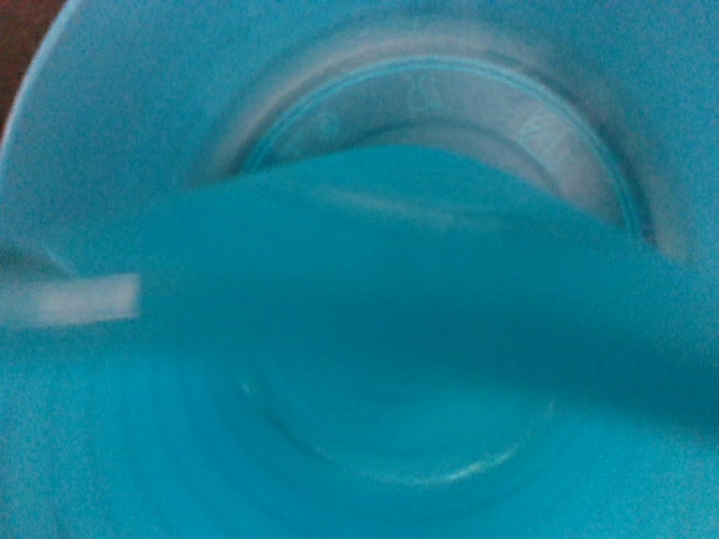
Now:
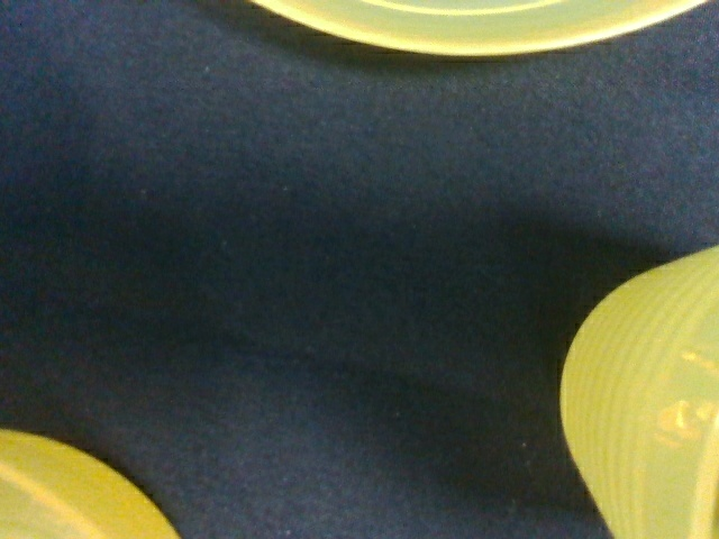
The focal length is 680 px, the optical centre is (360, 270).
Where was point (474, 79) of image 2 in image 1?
out of view
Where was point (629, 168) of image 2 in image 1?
out of view
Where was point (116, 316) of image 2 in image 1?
out of view
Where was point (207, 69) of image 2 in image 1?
out of view
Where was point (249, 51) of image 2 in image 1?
out of view
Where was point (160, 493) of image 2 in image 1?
out of view
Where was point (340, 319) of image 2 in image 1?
out of view
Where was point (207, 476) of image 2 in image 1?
out of view
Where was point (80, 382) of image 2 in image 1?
out of view
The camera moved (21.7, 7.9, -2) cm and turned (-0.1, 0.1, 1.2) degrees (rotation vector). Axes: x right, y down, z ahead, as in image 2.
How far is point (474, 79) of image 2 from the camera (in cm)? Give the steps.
Match in image 1: out of view, so can't triangulate
Depth by eye ≈ 14.8 cm
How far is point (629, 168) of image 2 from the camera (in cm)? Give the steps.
Match in image 1: out of view, so can't triangulate
Depth by eye ≈ 14.8 cm
